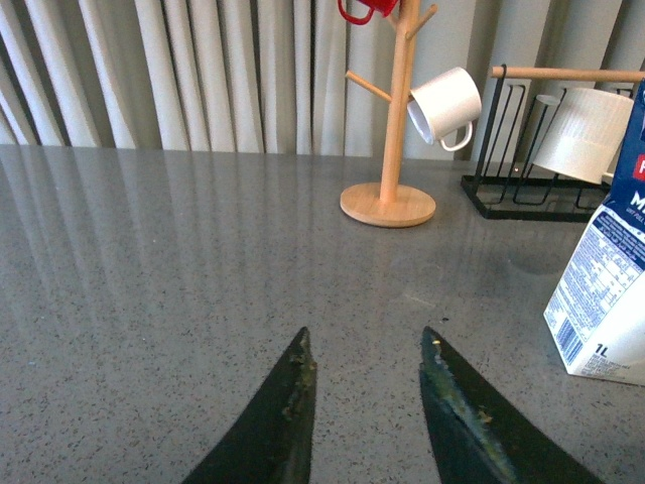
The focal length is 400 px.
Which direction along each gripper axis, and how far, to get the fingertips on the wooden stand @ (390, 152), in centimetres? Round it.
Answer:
The gripper should go 8 centimetres to the right, 8 centimetres down and 41 centimetres forward.
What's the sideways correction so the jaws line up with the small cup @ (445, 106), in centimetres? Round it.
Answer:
Just about 13 centimetres to the right.
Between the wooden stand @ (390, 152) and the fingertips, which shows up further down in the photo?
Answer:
The fingertips are further down in the photo.
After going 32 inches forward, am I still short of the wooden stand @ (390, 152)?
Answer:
No
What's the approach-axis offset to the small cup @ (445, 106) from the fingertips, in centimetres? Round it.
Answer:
Roughly 39 centimetres.
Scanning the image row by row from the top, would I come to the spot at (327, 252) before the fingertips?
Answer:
Yes.
